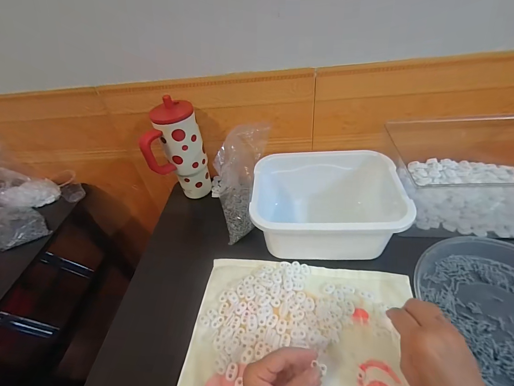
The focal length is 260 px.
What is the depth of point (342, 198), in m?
0.423
